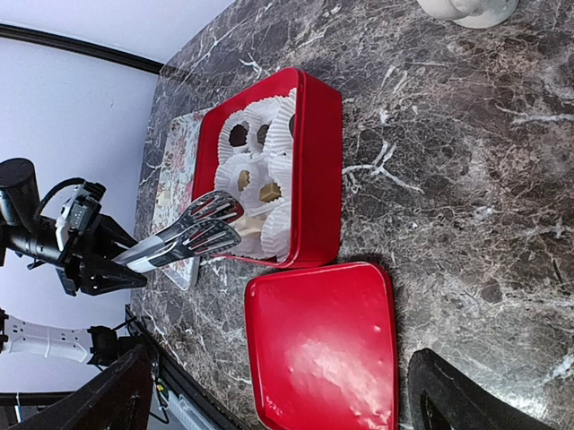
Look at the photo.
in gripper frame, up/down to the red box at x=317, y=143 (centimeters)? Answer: 3.1 cm up
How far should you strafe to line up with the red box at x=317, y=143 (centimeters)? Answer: 3.3 cm to the right
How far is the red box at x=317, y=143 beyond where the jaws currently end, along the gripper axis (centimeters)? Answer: 19.9 cm
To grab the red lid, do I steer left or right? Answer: Right
